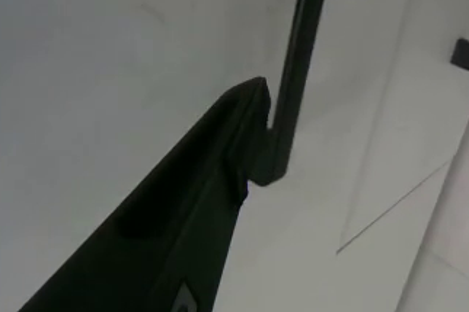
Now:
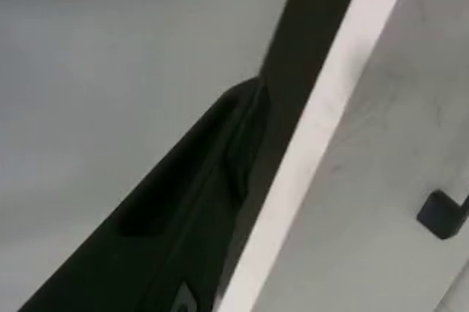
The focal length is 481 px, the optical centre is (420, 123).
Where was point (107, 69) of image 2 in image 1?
out of view
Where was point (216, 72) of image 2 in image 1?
out of view
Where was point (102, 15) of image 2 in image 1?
out of view
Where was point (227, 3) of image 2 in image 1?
out of view
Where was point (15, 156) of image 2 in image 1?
out of view
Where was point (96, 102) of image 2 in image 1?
out of view
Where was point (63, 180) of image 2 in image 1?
out of view
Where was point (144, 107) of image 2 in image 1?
out of view
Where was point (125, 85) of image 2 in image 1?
out of view
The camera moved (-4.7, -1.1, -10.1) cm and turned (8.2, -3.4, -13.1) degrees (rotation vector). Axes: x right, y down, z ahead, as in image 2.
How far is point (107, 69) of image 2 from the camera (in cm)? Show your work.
In image 1: out of view, so can't triangulate
Estimated depth ≈ 13.1 cm
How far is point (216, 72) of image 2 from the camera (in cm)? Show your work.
In image 1: out of view, so can't triangulate
Estimated depth ≈ 15.6 cm
